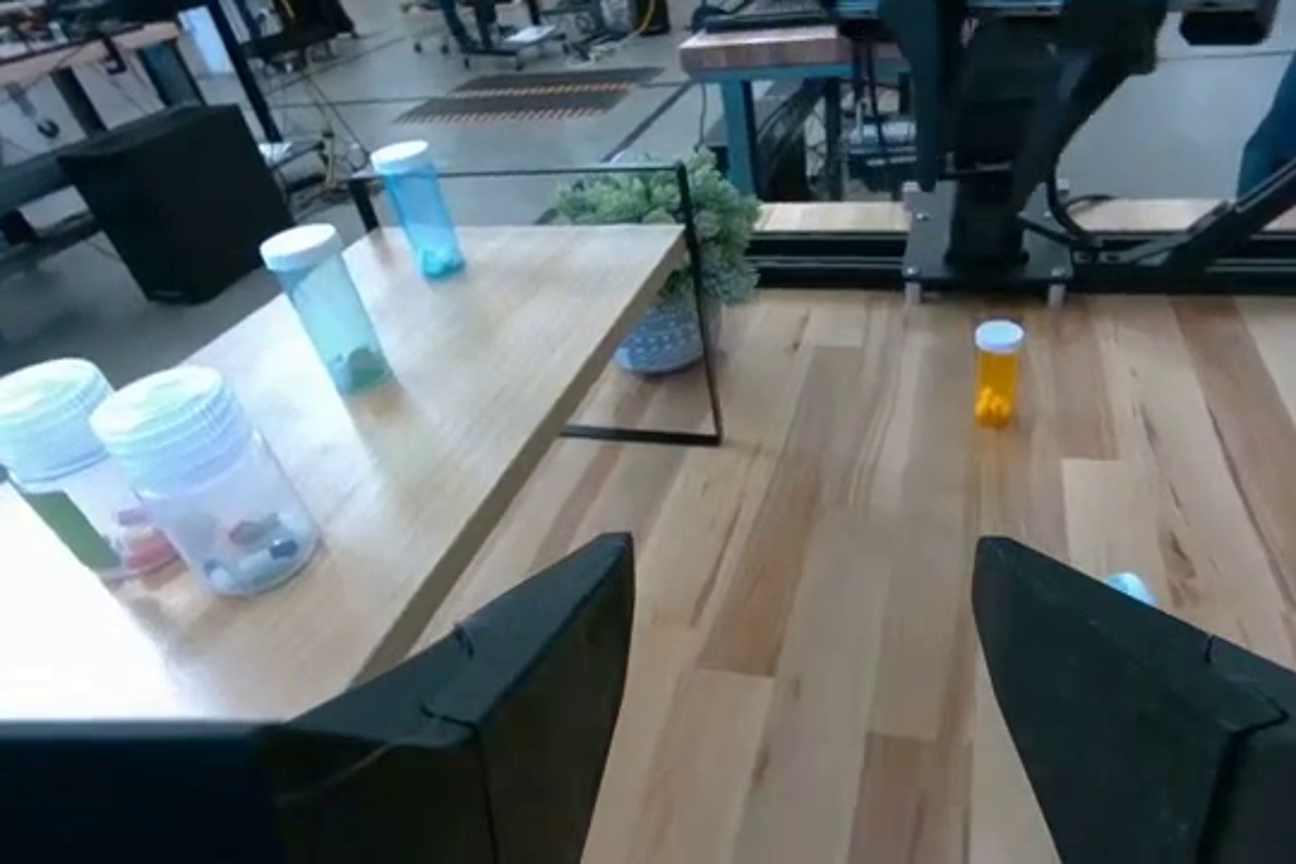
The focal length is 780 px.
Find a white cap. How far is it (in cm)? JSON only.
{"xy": [303, 243], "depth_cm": 28.6}
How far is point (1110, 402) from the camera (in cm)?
48.8
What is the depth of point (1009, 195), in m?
0.571
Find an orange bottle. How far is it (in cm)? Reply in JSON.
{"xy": [997, 337], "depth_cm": 45.1}
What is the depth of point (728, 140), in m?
1.694
